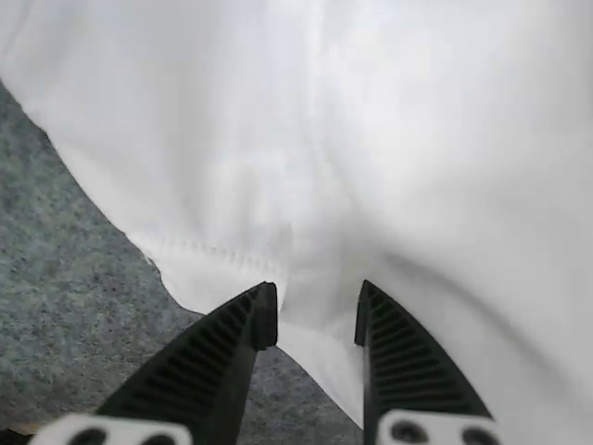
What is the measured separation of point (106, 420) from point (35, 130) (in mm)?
85

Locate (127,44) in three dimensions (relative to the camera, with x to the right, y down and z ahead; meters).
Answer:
(-0.045, -0.045, 0.107)

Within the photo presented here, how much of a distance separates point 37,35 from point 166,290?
0.081 meters

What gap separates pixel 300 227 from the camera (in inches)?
4.91

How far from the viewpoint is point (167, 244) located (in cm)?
12.8

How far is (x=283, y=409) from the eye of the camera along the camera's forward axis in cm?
16.6

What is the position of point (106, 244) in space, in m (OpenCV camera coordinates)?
(-0.063, 0.007, 0.134)

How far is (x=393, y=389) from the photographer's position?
87 millimetres

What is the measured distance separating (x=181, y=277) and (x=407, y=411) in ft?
0.264

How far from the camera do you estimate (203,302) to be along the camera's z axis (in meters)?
0.135

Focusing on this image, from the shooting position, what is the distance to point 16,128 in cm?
11.7

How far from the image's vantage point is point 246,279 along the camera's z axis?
13.3cm

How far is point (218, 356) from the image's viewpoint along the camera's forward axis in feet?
0.315

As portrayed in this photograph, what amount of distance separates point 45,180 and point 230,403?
0.281 feet

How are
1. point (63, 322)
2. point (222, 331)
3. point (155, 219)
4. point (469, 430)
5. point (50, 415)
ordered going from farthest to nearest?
point (50, 415) → point (63, 322) → point (155, 219) → point (222, 331) → point (469, 430)

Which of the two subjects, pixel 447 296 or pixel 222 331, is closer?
pixel 222 331

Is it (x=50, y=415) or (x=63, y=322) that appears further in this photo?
(x=50, y=415)

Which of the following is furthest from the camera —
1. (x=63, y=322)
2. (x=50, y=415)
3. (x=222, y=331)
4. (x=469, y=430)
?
(x=50, y=415)

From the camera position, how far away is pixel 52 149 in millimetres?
119

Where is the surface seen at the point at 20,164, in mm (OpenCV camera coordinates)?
(-83, -17, 121)

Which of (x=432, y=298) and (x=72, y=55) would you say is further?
(x=432, y=298)

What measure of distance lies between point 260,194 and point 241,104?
0.026 m
